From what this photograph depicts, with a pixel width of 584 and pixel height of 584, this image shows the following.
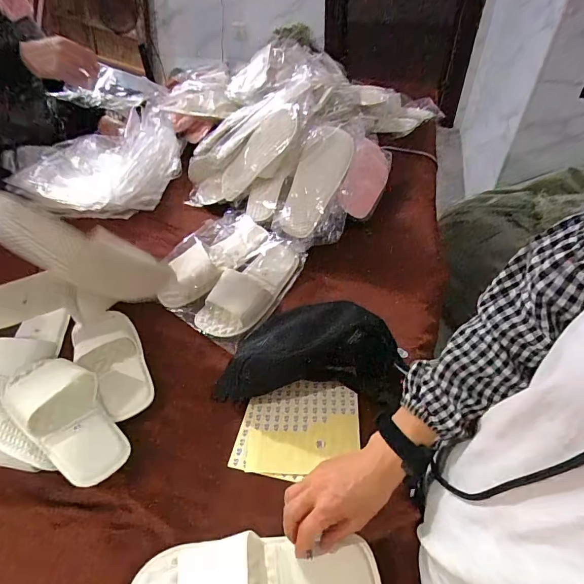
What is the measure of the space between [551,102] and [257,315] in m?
1.339

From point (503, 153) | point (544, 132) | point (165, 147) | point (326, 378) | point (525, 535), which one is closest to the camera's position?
point (525, 535)

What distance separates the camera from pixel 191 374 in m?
0.631

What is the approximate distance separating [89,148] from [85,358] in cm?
71.2

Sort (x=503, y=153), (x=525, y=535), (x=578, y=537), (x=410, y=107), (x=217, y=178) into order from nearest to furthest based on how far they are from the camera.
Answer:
(x=578, y=537) → (x=525, y=535) → (x=217, y=178) → (x=410, y=107) → (x=503, y=153)

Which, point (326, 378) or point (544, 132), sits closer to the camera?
point (326, 378)

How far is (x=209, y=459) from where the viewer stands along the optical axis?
553 mm

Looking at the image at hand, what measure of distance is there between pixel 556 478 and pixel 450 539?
164mm

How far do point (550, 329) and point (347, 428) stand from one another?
0.312 meters

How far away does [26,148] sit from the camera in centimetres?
96.0

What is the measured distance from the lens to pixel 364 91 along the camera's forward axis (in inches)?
40.39

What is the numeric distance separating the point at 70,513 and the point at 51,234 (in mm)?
371

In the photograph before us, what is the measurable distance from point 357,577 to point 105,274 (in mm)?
527

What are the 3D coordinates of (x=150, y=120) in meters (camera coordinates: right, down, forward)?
(-0.390, -0.473, 1.084)

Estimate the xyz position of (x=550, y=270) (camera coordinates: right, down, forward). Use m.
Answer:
(0.207, -0.017, 0.313)

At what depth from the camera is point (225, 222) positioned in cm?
85.4

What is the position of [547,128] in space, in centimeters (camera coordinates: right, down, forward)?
(92.2, -59.2, 141.5)

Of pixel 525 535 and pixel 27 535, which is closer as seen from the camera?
pixel 525 535

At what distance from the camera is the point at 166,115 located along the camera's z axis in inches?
42.21

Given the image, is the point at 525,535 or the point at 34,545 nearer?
the point at 525,535

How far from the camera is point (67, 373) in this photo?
570mm

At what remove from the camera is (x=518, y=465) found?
0.289 m

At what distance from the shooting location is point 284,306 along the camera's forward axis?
0.725 metres
